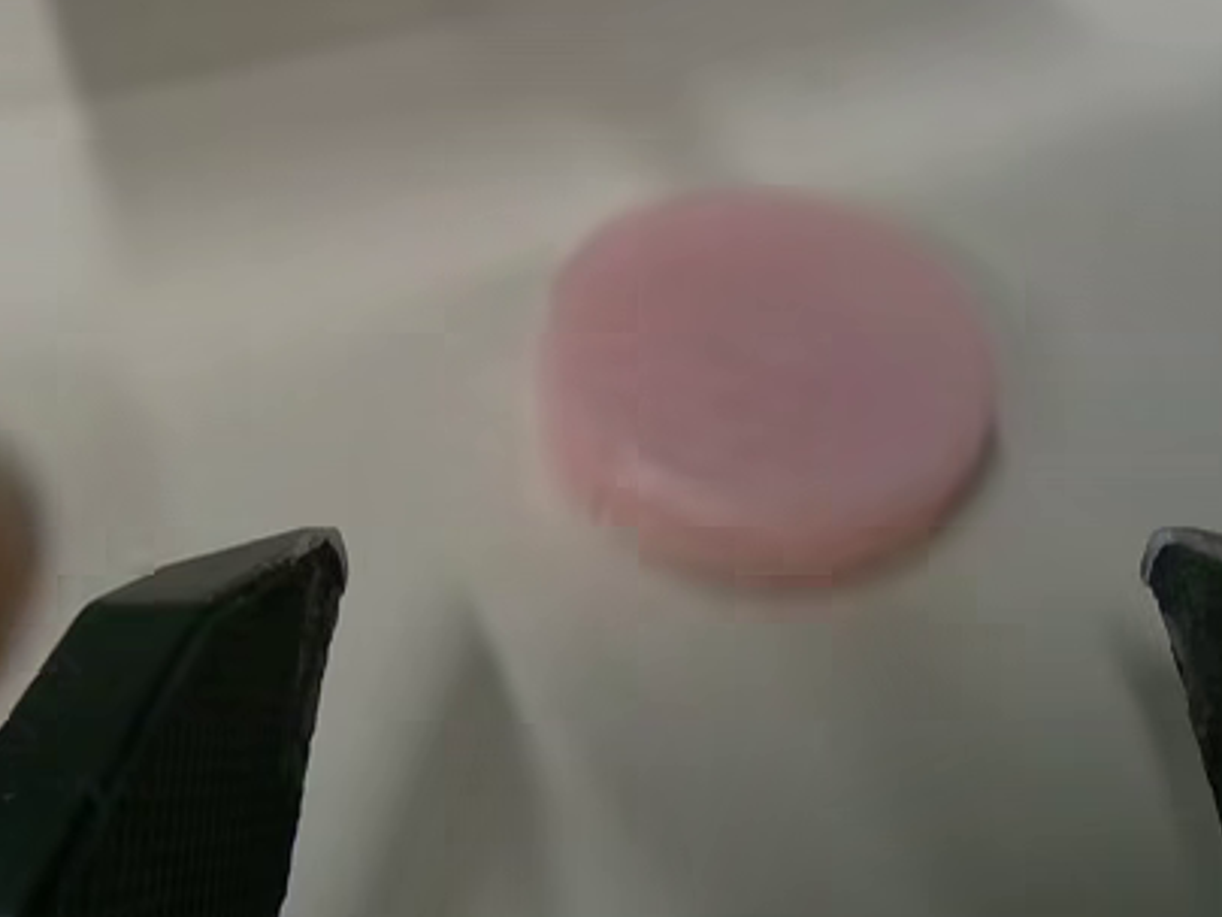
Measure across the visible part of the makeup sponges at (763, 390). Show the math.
Real size: about 5.3 cm
Edge pixels: (539, 390), (996, 390)
Size in the image = 996 - 539 = 457 px
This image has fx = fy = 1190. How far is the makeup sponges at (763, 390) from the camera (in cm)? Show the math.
Depth = focal length * real size / size in the image = 1190 * 5.3 / 457 = 13.8 cm
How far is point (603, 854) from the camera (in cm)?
11.2
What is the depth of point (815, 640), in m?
0.126
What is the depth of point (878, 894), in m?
0.111
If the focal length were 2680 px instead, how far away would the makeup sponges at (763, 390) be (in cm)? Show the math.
Depth = focal length * real size / size in the image = 2680 * 5.3 / 457 = 31.1 cm
